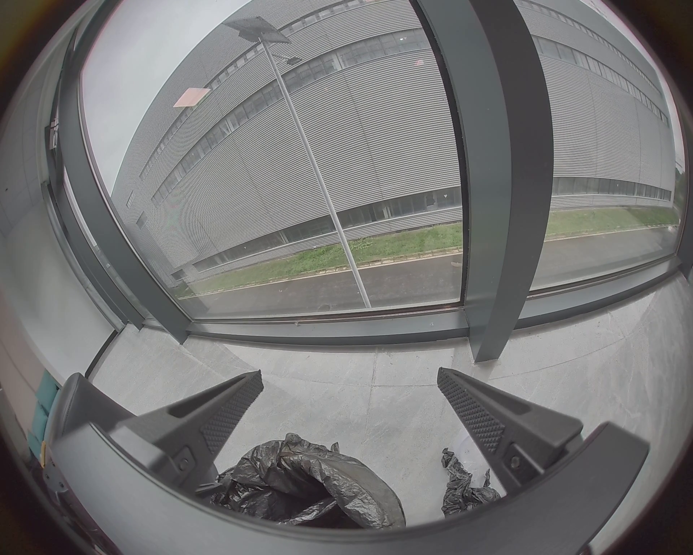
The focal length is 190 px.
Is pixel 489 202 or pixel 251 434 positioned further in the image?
pixel 251 434

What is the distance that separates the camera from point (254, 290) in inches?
25.10

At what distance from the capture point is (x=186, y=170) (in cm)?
38.2

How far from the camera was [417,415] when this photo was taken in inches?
13.79

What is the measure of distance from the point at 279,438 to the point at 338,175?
0.66 m

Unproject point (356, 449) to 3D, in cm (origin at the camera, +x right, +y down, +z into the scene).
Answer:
(2.2, 38.2, 33.0)

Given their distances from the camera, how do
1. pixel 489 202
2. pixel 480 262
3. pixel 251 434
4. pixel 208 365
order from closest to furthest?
pixel 489 202
pixel 480 262
pixel 251 434
pixel 208 365

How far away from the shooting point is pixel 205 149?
1.124 ft

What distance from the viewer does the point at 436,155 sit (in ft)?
0.95

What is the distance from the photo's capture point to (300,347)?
62.3cm

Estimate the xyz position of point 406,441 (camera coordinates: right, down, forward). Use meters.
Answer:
(0.129, 0.348, 0.314)

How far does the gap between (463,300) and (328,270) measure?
1.267 ft

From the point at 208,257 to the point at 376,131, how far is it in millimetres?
657

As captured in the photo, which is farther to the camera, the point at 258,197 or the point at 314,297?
the point at 314,297

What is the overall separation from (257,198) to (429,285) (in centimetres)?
49.5

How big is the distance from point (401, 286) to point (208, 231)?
61.7 centimetres

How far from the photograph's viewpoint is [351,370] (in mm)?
500

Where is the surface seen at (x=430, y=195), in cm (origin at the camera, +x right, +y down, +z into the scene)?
(16.8, -16.6, 34.0)

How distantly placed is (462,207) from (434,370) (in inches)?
15.20

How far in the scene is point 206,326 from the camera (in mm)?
859

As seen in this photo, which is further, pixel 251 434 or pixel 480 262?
pixel 251 434

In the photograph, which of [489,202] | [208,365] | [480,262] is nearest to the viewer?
[489,202]

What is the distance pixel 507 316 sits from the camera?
0.28m
